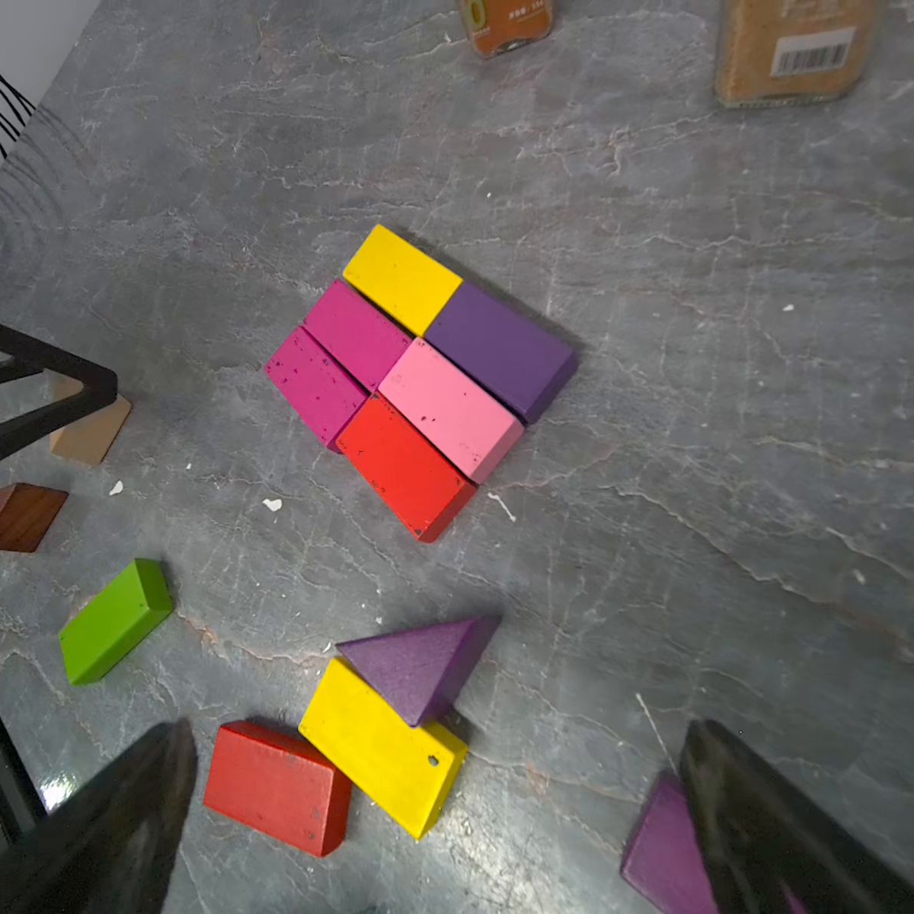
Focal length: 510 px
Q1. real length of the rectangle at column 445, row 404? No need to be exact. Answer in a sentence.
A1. Tip to tip, the rectangle at column 445, row 404 measures about 6 centimeters.

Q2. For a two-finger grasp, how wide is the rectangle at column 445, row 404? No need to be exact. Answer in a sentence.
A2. Width-wise, the rectangle at column 445, row 404 comes in at 3 centimeters.

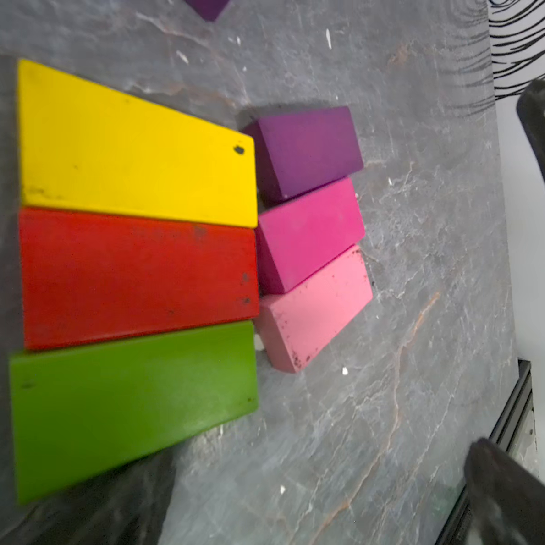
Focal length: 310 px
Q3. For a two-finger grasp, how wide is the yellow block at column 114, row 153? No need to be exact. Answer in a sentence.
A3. Width-wise, the yellow block at column 114, row 153 comes in at 3 centimeters.

